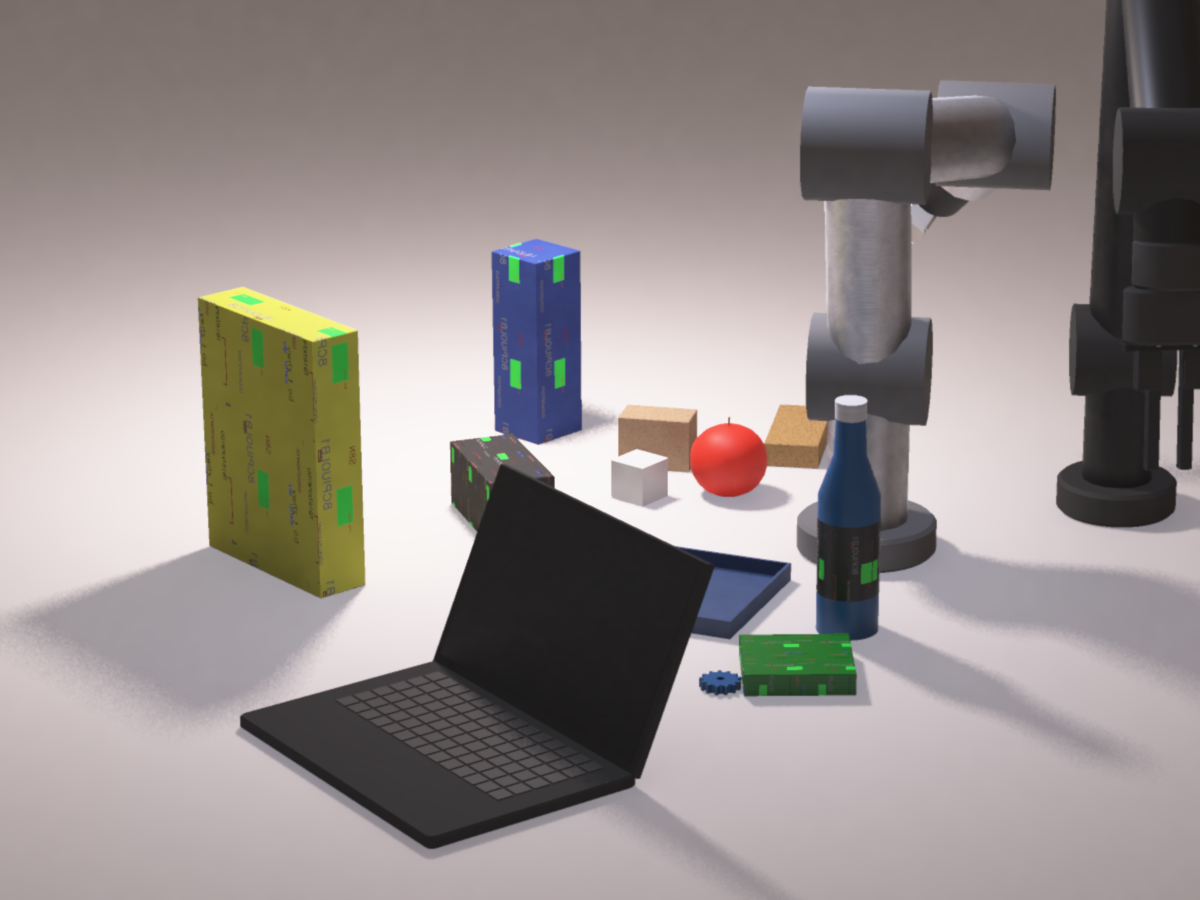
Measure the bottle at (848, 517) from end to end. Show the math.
True span ≈ 23.0 cm
Edges: (847, 633), (851, 395)
Apparent span = √((851 − 847)² + (633 − 395)²) = 238 px
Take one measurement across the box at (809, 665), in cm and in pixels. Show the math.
True span ≈ 10.5 cm
Edges: (740, 665), (854, 665)
Apparent span = 854 − 740 = 114 px
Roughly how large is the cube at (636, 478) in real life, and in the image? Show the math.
True span ≈ 5.9 cm
Edges: (611, 478), (667, 478)
Apparent span = 667 − 611 = 56 px
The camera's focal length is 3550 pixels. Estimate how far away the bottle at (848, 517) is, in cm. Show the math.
Depth = focal length × true span / apparent span = 3550 × 23.0 / 238 = 343.1 cm
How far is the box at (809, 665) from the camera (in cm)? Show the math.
Depth = focal length × true span / apparent span = 3550 × 10.5 / 114 = 327.0 cm
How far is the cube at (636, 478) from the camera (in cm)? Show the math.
Depth = focal length × true span / apparent span = 3550 × 5.9 / 56 = 374.0 cm
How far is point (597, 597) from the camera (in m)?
3.15
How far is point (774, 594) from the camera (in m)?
3.48
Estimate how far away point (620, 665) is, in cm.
310.5
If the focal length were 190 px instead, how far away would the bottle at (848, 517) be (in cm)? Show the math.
Depth = focal length × true span / apparent span = 190 × 23.0 / 238 = 18.4 cm
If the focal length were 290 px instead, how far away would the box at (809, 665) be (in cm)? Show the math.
Depth = focal length × true span / apparent span = 290 × 10.5 / 114 = 26.7 cm
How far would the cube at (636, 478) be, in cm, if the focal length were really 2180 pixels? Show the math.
Depth = focal length × true span / apparent span = 2180 × 5.9 / 56 = 229.7 cm
